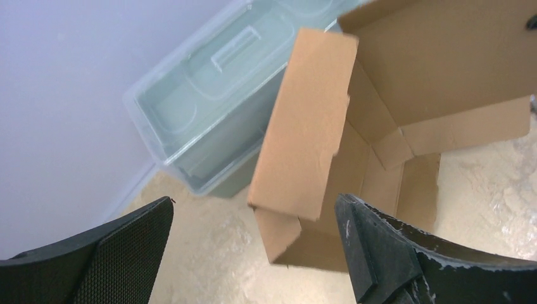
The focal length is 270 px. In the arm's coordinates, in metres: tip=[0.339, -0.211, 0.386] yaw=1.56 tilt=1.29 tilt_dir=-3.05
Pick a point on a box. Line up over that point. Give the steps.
Box: at (388, 101)
Going straight down, the gripper lands at: (300, 228)
Offset right in the picture: about 0.111 m
Offset up in the picture: about 0.204 m
Picture right, in the arm's axes = (cos(yaw), sin(yaw)) = (cos(1.56), sin(1.56)) = (0.011, 1.000)
Picture up, in the arm's axes = (-sin(yaw), cos(yaw)) = (-1.000, 0.011)
Move = offset right * picture right + offset up * picture up = 0.111 * (0.011, 1.000) + 0.204 * (-1.000, 0.011) = (-0.203, 0.113) m
Target = tip + move = (0.339, -0.211) + (-0.203, 0.113) = (0.136, -0.098) m
Length of the move = sqrt((-0.203)^2 + 0.113^2) = 0.232 m
Lined up before moving (within 0.02 m)? 0.232 >= 0.02, so no
